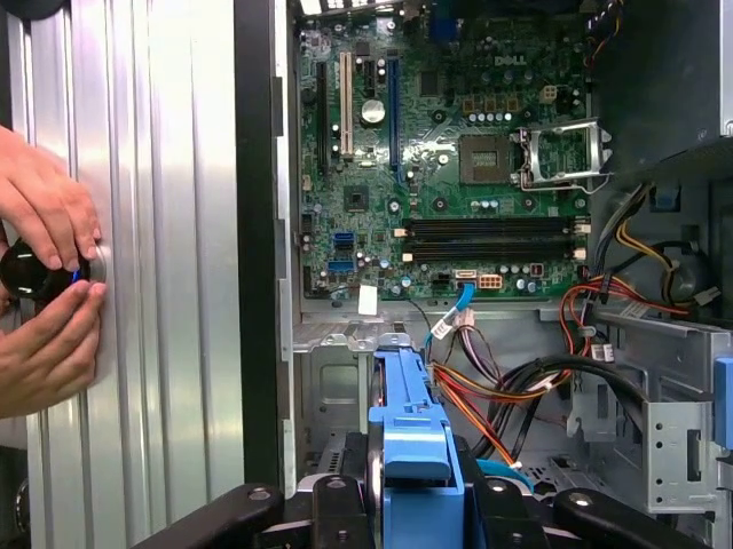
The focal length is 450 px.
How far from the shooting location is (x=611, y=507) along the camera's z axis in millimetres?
101

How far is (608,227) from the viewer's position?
1.232 feet

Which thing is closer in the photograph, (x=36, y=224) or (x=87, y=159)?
(x=36, y=224)

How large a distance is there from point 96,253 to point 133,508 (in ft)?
0.784

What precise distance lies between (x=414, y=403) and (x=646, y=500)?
0.180 m

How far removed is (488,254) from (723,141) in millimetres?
172

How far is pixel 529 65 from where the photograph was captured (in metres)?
0.380

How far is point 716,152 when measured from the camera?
10.73 inches

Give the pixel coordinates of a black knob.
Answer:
(32,272)

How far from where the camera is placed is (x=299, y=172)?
39.0 centimetres

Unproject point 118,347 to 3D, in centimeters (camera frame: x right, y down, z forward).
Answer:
(-23.0, 6.2, 41.7)

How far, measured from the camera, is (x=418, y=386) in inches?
6.82

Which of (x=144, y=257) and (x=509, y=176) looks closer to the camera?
(x=509, y=176)

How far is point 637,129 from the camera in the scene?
319mm

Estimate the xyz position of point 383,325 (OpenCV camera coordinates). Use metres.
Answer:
(0.013, 0.034, 0.339)

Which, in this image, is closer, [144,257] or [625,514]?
[625,514]

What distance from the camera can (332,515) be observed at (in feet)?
0.310

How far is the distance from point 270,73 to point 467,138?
20.0cm
